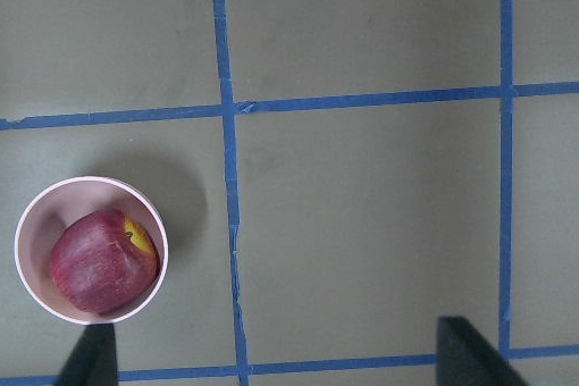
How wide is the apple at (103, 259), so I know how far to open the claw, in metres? 0.078 metres
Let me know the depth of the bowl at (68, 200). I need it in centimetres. 45.1 centimetres
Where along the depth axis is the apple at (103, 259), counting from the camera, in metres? 0.396 metres
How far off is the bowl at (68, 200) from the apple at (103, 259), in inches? 3.1 inches
